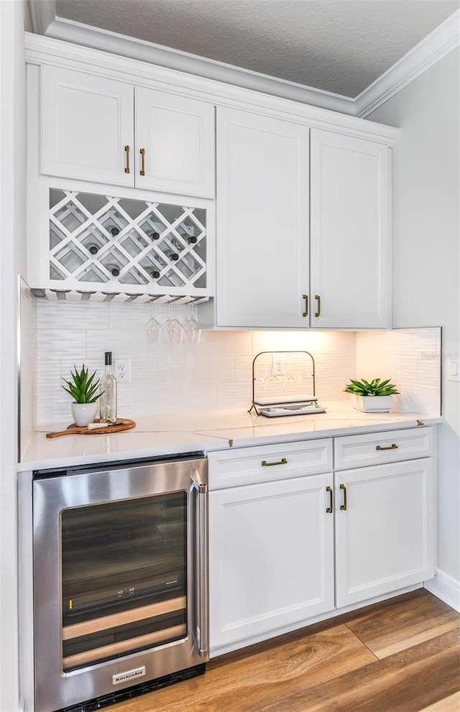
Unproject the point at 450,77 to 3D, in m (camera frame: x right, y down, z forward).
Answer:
(1.09, -1.38, 2.16)

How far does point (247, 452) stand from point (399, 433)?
85 cm

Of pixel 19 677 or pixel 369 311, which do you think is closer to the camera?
pixel 19 677

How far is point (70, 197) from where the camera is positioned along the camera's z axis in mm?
1787

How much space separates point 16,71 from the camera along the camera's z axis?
1.36 m

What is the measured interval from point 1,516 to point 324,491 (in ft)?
4.24

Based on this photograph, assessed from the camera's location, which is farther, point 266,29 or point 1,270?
point 266,29

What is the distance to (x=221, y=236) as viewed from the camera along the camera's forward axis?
207 cm

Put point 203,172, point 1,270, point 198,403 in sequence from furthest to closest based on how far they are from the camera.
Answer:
point 198,403
point 203,172
point 1,270

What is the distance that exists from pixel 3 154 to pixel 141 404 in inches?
51.8

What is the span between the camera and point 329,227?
233cm

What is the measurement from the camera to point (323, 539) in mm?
1954

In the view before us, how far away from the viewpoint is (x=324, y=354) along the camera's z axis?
2.75 m

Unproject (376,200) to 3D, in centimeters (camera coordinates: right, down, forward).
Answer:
(83, -88, 247)

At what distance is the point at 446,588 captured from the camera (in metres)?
2.19

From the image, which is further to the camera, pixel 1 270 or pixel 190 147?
pixel 190 147

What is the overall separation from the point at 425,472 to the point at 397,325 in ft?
2.70

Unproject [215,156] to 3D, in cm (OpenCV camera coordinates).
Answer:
(-7, -94, 205)

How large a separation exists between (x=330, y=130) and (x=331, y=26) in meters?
0.45

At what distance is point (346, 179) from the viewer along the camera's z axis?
2373 mm

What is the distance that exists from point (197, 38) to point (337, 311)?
157cm

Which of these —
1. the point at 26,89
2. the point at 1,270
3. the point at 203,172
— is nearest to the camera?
the point at 1,270

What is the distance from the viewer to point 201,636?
1.67m
